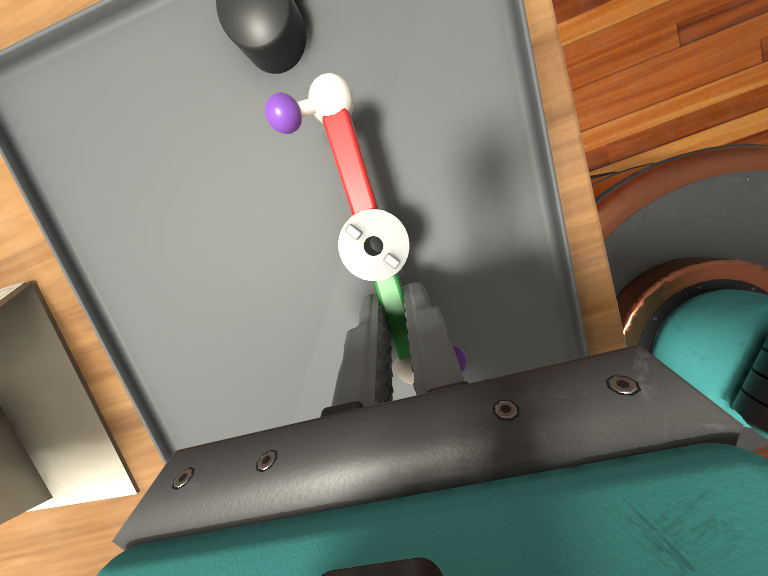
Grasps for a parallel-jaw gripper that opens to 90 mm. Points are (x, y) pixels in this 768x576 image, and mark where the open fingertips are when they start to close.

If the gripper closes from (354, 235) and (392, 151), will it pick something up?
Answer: No

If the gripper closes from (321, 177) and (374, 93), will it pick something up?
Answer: Yes

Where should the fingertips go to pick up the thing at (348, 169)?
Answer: [[320, 179], [386, 133]]

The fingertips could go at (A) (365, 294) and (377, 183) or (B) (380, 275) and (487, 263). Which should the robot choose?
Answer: A

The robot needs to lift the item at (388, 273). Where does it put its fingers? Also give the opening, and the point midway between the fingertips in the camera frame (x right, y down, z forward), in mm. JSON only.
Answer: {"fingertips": [[323, 230], [435, 255]], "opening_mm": 62, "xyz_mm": [-2, -24, 154]}

